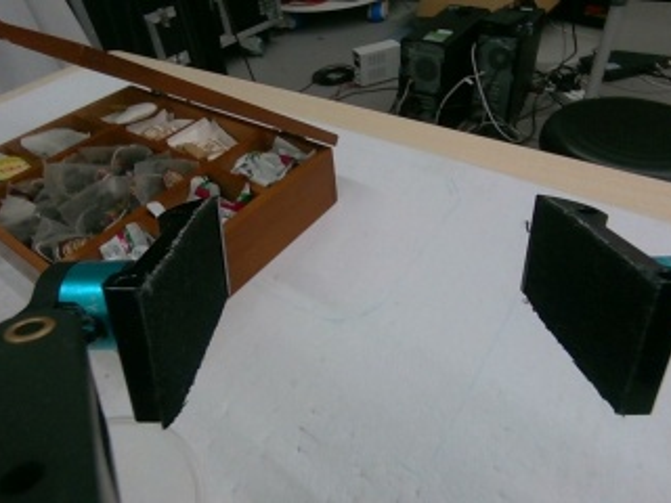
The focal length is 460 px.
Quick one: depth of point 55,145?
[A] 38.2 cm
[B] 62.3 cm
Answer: A
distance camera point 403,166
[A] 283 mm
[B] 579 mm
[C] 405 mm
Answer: C
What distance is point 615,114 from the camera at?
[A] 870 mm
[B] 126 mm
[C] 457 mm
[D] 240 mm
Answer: A
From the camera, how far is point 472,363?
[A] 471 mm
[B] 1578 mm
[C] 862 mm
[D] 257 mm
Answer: D
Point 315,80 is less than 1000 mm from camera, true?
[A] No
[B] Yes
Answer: A
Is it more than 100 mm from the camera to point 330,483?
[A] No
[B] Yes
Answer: B
